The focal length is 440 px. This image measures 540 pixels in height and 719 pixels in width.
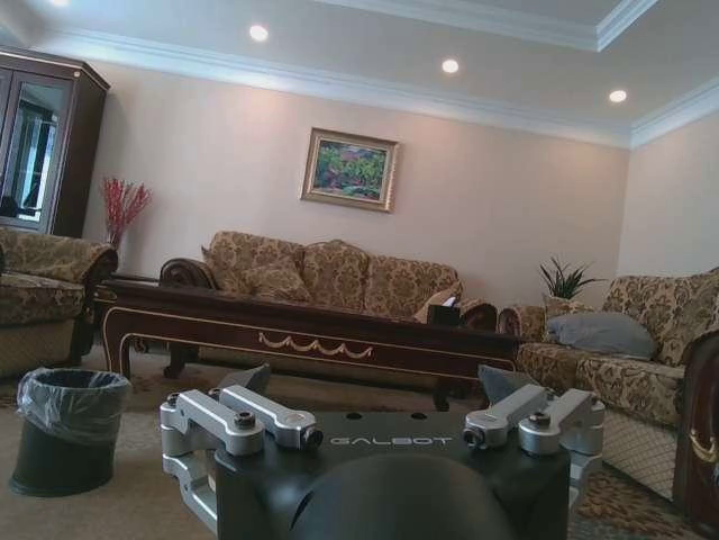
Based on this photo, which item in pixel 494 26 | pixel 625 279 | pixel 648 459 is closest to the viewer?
pixel 648 459

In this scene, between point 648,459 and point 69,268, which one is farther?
point 69,268

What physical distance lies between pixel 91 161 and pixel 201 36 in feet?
4.617

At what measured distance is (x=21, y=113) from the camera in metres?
3.396

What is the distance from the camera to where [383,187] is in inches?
155.49

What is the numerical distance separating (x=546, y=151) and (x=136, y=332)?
381.4 centimetres

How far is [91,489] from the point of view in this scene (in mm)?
1117

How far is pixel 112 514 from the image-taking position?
1.023m

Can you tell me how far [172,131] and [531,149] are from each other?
3.264 m

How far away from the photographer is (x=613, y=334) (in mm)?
2266

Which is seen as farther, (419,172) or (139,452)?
(419,172)

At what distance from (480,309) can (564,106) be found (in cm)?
225.9

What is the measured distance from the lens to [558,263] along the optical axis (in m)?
4.019

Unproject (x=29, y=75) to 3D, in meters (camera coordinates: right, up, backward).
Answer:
(-2.491, 1.534, -3.366)

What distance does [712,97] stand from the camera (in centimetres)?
329.0

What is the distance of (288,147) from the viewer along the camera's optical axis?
391.6 cm

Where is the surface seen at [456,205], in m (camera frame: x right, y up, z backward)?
(0.942, 0.628, -3.990)
